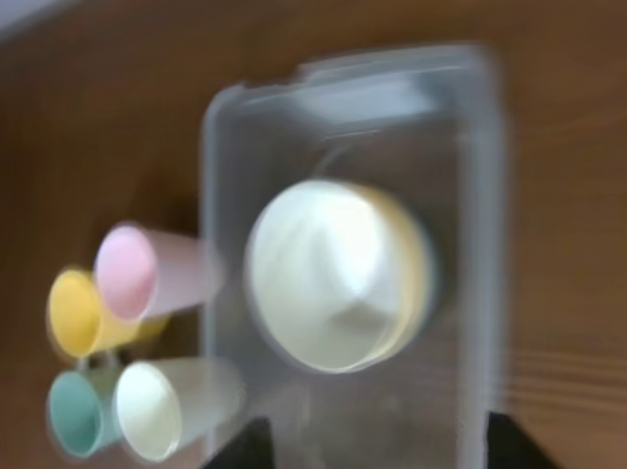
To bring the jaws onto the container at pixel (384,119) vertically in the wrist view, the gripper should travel 2.3 centimeters up.
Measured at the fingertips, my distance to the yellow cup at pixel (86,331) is 43.8 centimeters.
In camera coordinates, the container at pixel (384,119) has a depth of 34.8 centimeters.
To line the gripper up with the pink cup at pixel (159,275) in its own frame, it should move 16.4 centimeters to the left and 9.1 centimeters down.
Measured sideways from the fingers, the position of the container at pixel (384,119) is 0.9 centimeters to the right.
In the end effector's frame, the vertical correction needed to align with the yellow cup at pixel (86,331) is 17.0 centimeters down.
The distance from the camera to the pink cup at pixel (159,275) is 37.2 centimeters.
